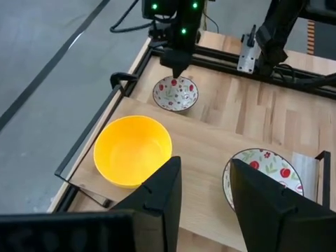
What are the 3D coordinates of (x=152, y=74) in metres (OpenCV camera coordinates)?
(-0.045, -0.163, 0.726)

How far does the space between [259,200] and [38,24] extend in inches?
99.24

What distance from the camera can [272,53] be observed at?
59.0 centimetres

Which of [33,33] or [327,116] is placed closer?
[327,116]

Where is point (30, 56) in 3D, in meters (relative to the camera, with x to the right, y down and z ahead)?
(-1.080, -0.553, 1.895)

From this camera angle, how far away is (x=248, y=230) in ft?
0.264

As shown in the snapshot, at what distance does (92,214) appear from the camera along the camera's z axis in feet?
0.124

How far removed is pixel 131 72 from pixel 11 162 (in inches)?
45.80

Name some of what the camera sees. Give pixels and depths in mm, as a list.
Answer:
- yellow bowl [132, 150]: 424 mm

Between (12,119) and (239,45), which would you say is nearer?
(239,45)

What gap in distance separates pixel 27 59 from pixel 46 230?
7.232ft

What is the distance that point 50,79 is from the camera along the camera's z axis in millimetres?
1765

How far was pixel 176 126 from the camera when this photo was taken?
18.36 inches

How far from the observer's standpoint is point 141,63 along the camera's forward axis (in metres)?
0.734

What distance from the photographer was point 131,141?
1.407 feet

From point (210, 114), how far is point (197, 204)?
0.316 m

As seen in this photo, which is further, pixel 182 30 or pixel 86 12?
pixel 86 12

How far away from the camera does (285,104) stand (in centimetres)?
66.6
